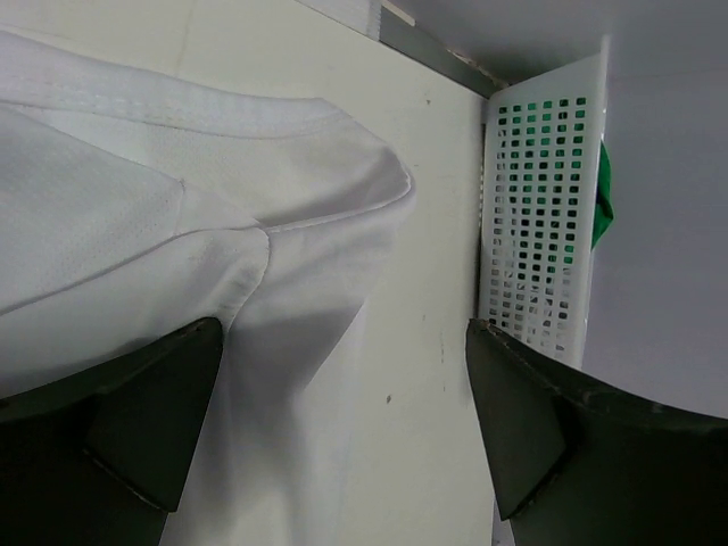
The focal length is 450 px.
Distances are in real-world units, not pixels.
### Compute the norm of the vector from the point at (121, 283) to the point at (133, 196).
2.4 cm

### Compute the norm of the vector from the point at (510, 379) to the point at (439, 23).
29.7 cm

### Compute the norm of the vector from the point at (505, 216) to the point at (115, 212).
38.4 cm

